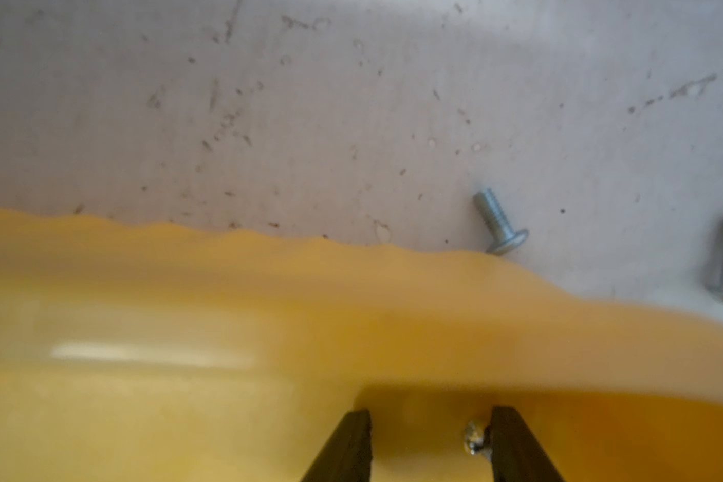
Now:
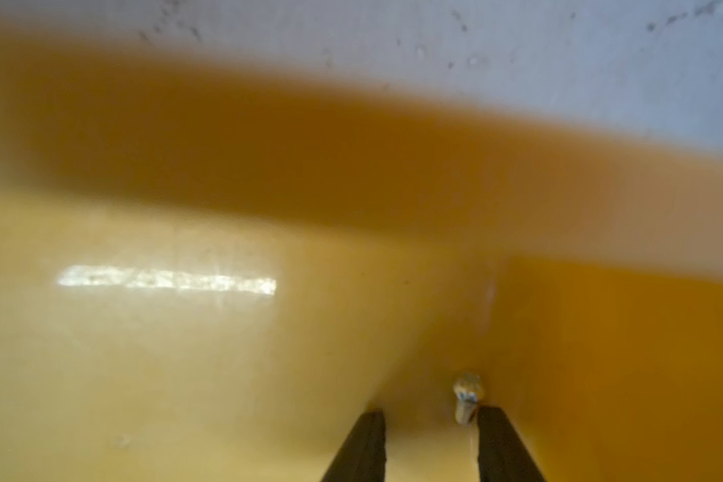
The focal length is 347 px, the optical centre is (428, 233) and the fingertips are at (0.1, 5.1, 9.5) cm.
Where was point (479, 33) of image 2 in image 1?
[481, 124]
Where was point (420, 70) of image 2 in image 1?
[432, 157]
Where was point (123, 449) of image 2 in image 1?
out of view
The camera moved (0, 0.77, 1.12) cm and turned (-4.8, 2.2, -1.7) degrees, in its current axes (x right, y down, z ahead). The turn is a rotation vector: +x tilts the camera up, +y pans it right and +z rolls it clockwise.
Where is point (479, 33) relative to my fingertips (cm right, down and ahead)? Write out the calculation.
Match in image 1: (481, 124)
Lens distortion: small
Without the rotation = (481, 124) rotated by (4.8, -2.2, 1.7) degrees = (473, 93)
Parallax in y = 93 - 33 = 60 px
Pixels from centre = 93 - 233 = -140 px
Depth = (focal length × move down - pixels from centre × move ahead) / parallax = (347 × 0.77 - (-140) × 1.12) / 60 = (267.19 - (-156.8)) / 60 = 423.99 / 60 = 7.1 cm
Right of the camera ≈ 1.0 cm
Down from the camera ≈ -3.8 cm
Offset = (right, down, depth) - fingertips = (1.0, -3.8, 7.1) - (0.1, 5.1, 9.5) = (0.9, -8.9, -2.4) cm
Between the fingers? no
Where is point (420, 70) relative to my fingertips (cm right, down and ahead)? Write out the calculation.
Match in image 1: (432, 157)
Lens distortion: small, but non-square pixels can throw off triangulation
Depth by eye ≈ 7.6 cm
Right of the camera ≈ -0.2 cm
Down from the camera ≈ -3.3 cm
Offset = (right, down, depth) - fingertips = (-0.2, -3.3, 7.6) - (0.1, 5.1, 9.5) = (-0.3, -8.4, -1.9) cm
Between the fingers? no
